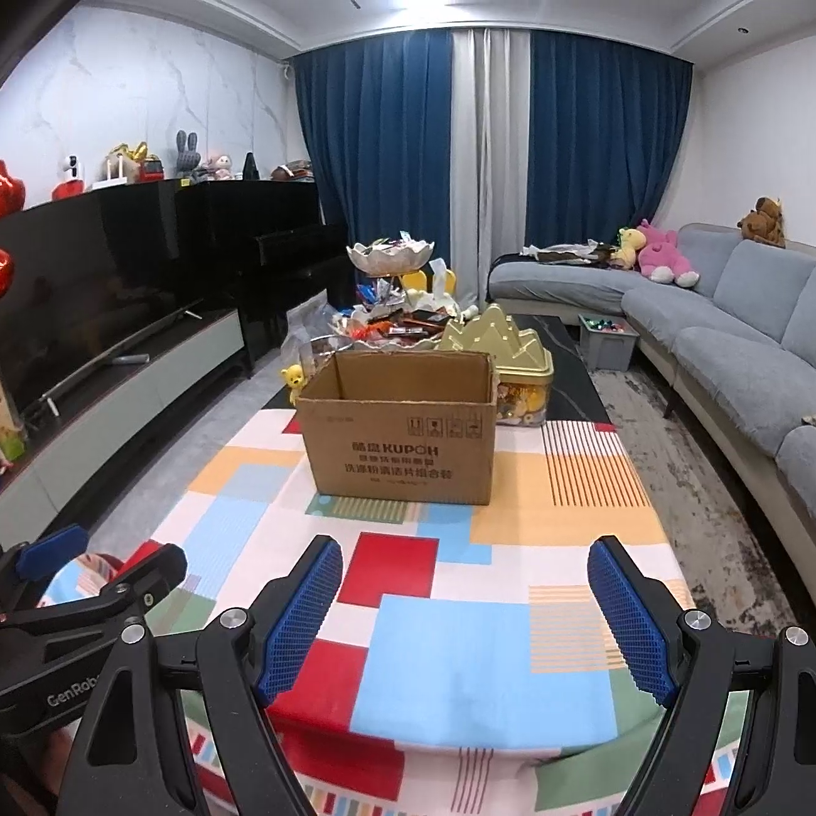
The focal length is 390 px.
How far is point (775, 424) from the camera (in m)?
0.738
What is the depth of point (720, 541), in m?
0.901
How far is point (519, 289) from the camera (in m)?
2.023
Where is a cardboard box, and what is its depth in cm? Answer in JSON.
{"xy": [402, 426], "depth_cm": 43.0}
